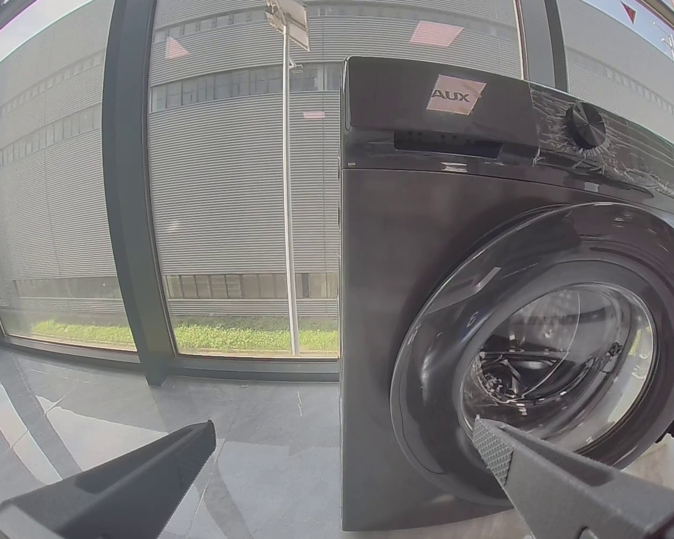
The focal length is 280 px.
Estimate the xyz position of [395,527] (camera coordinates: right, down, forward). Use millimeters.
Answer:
(128, 559, 451)

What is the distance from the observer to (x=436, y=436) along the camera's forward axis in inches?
13.04

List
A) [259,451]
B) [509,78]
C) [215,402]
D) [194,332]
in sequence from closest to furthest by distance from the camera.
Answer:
[509,78], [259,451], [215,402], [194,332]

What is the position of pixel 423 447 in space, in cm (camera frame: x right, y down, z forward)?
(12.1, 24.8, 33.4)

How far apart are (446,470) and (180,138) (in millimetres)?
1187

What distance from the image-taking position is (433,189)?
0.277 metres

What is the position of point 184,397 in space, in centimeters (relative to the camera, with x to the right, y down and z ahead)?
(-57.7, 47.6, 90.1)

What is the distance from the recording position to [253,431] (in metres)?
0.768

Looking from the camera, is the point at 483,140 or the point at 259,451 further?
the point at 259,451

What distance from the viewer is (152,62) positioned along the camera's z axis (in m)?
0.783

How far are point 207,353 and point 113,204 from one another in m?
0.680

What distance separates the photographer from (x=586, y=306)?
36.5 cm

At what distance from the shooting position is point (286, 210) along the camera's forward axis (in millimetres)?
928

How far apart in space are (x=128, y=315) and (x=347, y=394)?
0.938 metres

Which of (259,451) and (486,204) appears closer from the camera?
(486,204)

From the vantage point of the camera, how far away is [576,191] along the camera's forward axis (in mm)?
272

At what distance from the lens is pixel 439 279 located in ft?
1.006

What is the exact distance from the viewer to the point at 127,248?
0.813 metres

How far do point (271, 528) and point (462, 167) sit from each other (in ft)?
2.546

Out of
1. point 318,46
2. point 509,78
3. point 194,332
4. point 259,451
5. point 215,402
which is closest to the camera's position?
point 509,78

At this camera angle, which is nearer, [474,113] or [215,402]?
[474,113]

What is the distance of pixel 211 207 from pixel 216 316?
0.419 metres

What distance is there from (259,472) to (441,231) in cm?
74.8
